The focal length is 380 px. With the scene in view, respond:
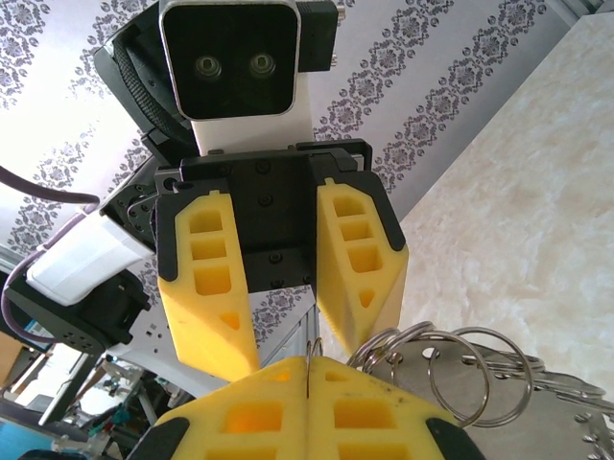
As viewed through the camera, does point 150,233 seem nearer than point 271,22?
No

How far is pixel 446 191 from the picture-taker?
65.0 centimetres

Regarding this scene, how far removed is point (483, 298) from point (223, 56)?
42.1 centimetres

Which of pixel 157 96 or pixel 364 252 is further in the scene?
pixel 157 96

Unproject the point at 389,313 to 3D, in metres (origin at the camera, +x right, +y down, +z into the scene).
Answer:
(0.026, 0.025, 0.119)

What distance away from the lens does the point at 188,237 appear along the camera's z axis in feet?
0.408

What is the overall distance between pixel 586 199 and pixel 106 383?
4.268m

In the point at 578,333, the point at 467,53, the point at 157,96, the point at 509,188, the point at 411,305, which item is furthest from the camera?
the point at 467,53

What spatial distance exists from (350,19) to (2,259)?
87.1cm

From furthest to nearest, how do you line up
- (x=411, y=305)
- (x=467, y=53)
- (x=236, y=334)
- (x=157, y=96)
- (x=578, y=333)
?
(x=467, y=53), (x=411, y=305), (x=578, y=333), (x=157, y=96), (x=236, y=334)

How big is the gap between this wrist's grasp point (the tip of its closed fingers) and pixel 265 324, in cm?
83.9

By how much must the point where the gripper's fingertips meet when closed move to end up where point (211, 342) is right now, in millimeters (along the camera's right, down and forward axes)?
(-28, -4, 15)

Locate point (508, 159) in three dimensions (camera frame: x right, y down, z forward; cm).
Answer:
(29.5, -10.9, 54.8)

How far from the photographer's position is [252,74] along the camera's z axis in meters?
0.135

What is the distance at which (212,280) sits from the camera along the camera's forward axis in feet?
0.392

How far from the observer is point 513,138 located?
568mm

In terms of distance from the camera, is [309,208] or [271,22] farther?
[309,208]

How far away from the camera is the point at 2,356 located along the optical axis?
3.036m

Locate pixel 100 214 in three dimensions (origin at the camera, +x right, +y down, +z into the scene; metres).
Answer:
(-0.159, -0.015, 0.288)

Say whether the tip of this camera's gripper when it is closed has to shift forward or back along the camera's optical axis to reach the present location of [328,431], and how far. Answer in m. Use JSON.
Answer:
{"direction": "back", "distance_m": 0.033}

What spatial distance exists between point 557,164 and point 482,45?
1.007 feet

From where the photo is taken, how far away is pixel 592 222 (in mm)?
376

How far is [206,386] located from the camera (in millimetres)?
519

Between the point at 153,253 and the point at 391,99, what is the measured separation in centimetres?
54.4

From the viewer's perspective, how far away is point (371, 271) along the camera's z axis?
0.434 ft

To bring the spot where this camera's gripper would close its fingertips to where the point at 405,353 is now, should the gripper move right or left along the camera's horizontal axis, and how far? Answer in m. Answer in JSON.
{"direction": "right", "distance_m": 0.028}

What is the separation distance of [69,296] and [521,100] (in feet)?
2.263
